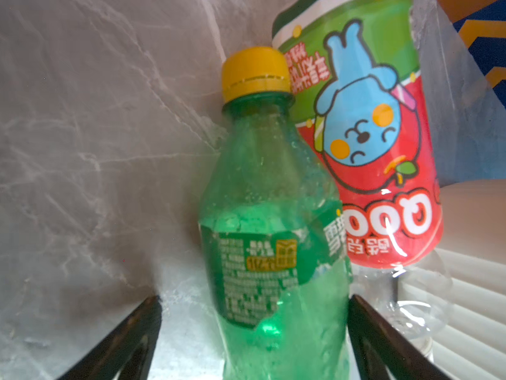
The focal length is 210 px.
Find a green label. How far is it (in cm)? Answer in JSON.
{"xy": [256, 264], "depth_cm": 7.2}
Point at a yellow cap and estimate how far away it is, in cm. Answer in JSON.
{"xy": [254, 72], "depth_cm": 8.2}
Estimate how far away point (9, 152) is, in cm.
8.0
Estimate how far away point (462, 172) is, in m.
0.239
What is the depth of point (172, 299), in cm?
10.7
